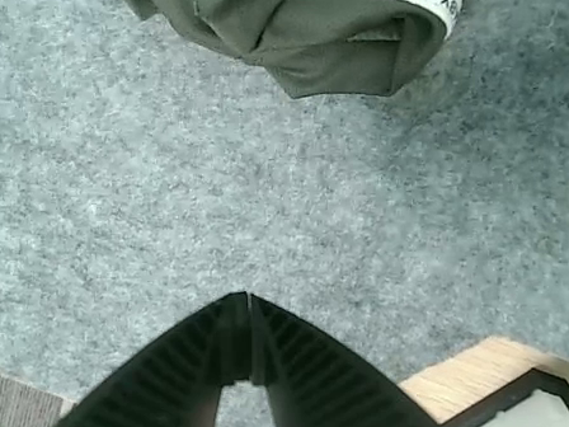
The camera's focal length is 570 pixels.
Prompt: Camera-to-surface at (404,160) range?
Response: 194 mm

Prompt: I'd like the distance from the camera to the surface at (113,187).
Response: 210 mm

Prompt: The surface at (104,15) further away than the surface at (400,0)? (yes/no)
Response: Yes

